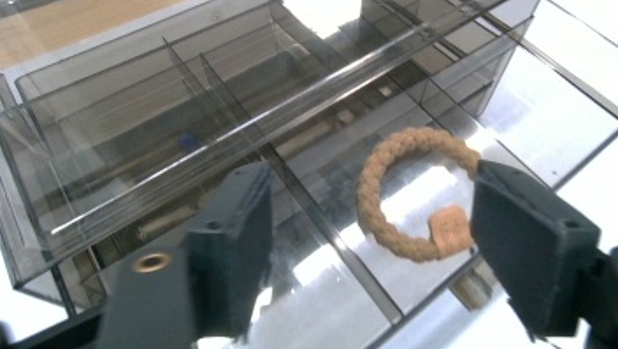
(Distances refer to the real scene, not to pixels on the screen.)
* **the point at [485, 323] distance from the point at [76, 74]:** 26.1 centimetres
* **the point at [515, 337] distance from the point at [483, 335]:** 1.6 centimetres
* **the point at [65, 274] distance from the point at [55, 270]:** 0.4 centimetres
* **the point at [515, 337] distance to camera:** 18.6 centimetres
* **deeper of the point at [55, 270] and the point at [539, 6]:** the point at [539, 6]
